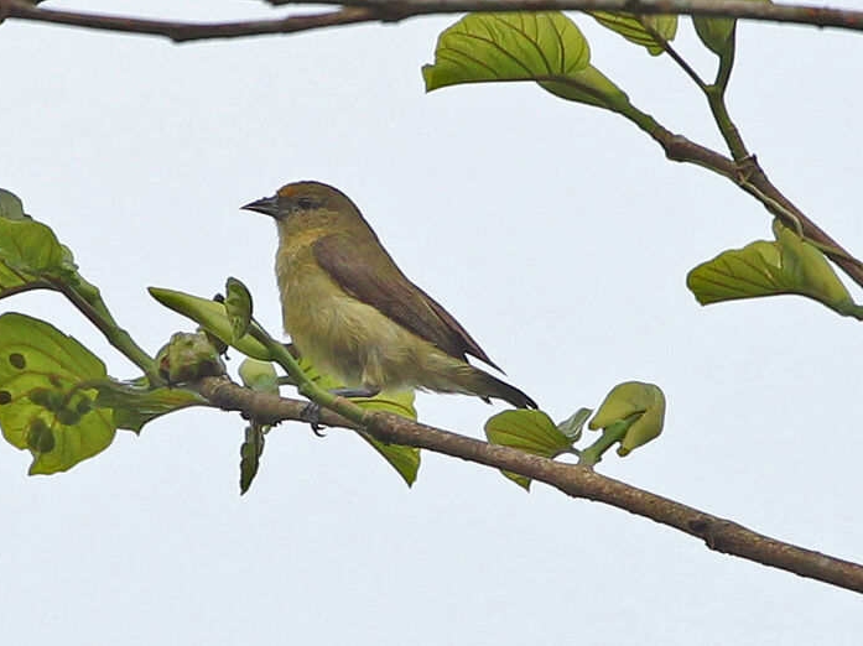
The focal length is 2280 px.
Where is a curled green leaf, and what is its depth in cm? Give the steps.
Location: (523, 56)
Edges: (438, 43), (623, 94)
Size in pixels = √((623 − 438)² + (94 − 43)²) = 192 px
Real size ≈ 5.0 cm
Depth = focal length × real size / size in pixels = 2280 × 5.0 / 192 = 59.4 cm
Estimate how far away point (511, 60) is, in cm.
59.2
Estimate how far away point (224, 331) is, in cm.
57.8
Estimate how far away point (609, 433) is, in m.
0.586
